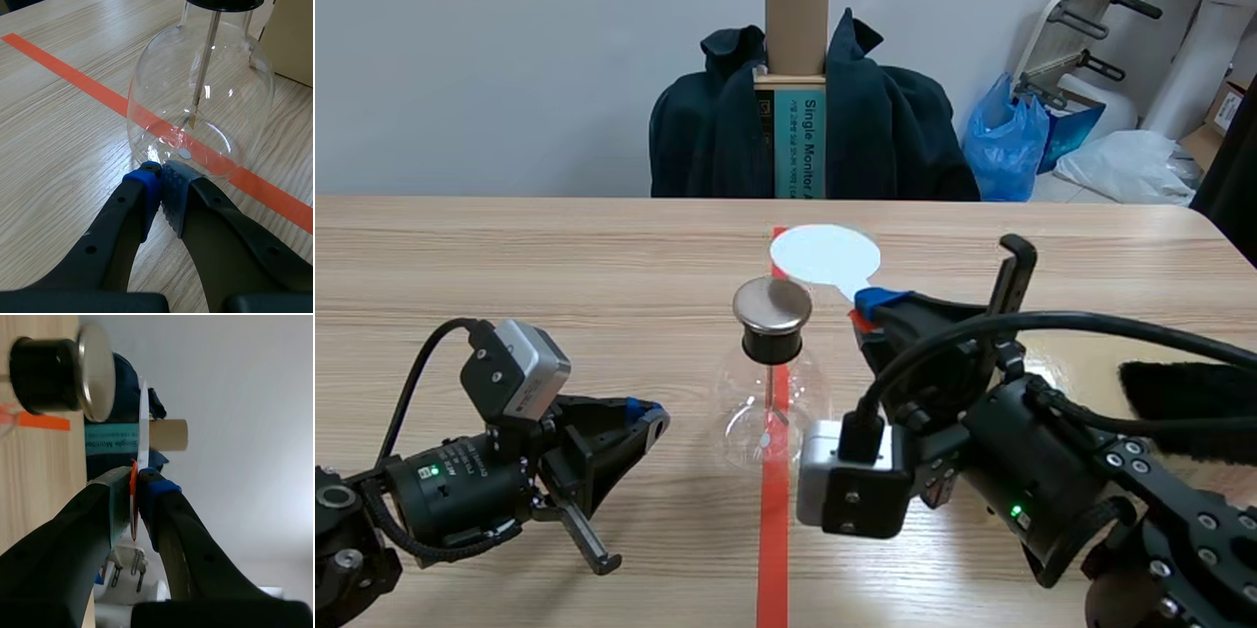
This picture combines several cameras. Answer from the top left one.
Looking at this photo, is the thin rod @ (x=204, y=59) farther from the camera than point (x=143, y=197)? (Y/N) Y
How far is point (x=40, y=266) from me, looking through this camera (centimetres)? Looks like 15.1 cm.
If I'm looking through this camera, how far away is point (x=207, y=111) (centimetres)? Somewhere near 14.7 cm.
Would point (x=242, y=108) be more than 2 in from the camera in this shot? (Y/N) Y
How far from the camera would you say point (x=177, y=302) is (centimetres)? Roughly 14.2 cm.
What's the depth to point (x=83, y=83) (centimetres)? Its depth is about 26.6 cm.
